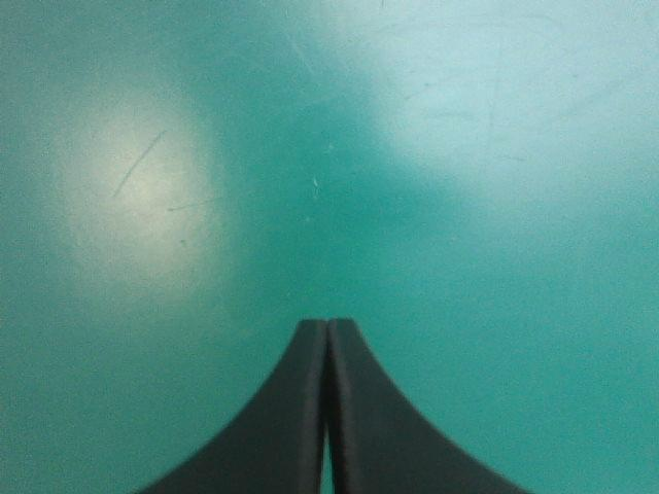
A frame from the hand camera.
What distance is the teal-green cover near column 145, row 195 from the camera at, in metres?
Roughly 0.197 m
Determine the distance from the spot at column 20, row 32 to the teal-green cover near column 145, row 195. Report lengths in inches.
Roughly 2.8 in
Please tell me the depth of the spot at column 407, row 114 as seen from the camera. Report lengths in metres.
Roughly 0.183 m
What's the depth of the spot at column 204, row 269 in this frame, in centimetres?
Roughly 20.3 cm
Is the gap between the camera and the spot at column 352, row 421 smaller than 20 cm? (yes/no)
Yes
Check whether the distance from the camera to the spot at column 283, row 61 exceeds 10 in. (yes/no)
No
